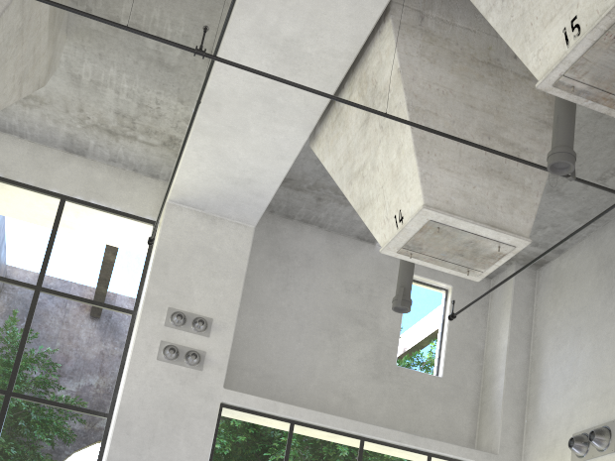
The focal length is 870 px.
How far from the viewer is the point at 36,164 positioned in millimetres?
14058

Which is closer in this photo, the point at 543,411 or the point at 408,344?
the point at 543,411

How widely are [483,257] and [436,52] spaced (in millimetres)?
2173

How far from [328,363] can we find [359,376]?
56 cm

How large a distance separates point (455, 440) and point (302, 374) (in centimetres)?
287

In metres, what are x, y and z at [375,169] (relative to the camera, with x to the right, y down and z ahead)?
(0.74, -0.65, 9.75)

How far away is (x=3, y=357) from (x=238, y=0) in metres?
21.3

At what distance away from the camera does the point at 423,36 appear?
946 centimetres

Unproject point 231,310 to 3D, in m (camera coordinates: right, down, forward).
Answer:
(-1.15, 1.21, 13.17)

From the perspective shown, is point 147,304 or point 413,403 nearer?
point 147,304

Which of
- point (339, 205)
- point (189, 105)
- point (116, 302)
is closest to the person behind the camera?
point (189, 105)

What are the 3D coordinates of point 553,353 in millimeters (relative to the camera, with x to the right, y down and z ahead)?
(3951, 1954, 13781)

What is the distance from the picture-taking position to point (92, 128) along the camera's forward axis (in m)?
13.6

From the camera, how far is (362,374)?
1427 centimetres

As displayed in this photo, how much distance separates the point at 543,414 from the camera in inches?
531

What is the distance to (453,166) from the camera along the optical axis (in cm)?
892

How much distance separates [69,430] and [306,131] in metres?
21.5

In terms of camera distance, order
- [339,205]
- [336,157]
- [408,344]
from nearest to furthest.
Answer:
[336,157] < [339,205] < [408,344]

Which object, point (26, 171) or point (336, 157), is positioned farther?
point (26, 171)

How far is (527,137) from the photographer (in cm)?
937

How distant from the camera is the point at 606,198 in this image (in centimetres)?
1297

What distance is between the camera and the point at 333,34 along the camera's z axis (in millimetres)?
9759

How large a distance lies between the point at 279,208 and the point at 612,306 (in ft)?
18.3
